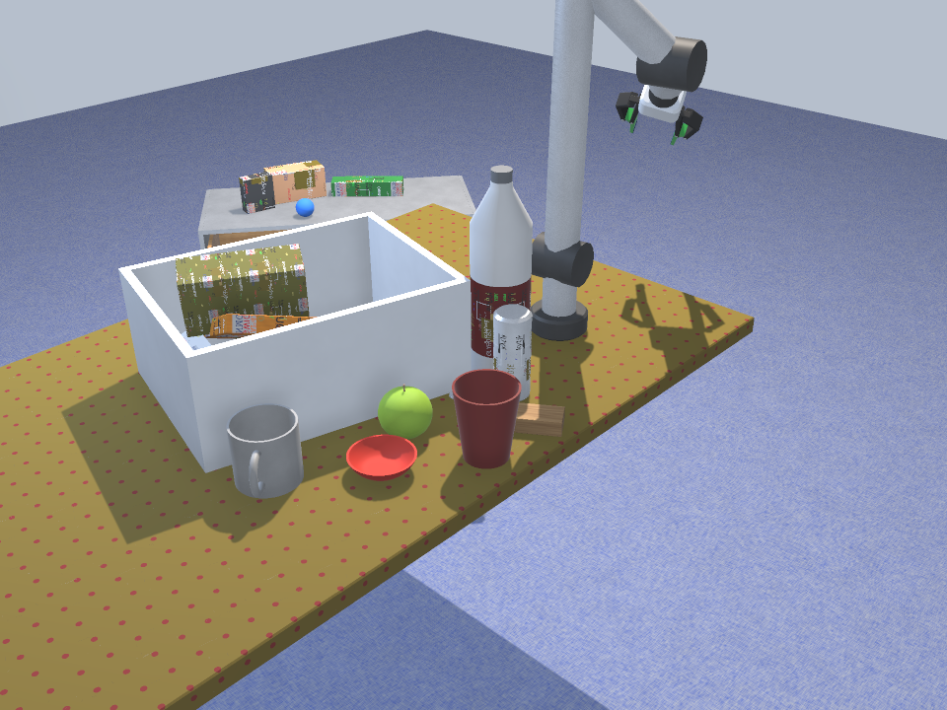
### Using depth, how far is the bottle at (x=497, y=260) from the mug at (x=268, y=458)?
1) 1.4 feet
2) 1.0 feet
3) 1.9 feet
1)

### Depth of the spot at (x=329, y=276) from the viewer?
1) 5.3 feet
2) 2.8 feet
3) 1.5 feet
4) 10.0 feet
1)

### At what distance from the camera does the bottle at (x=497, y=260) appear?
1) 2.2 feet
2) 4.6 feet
2)

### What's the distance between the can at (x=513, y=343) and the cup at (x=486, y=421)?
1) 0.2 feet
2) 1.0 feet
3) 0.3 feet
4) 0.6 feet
4)

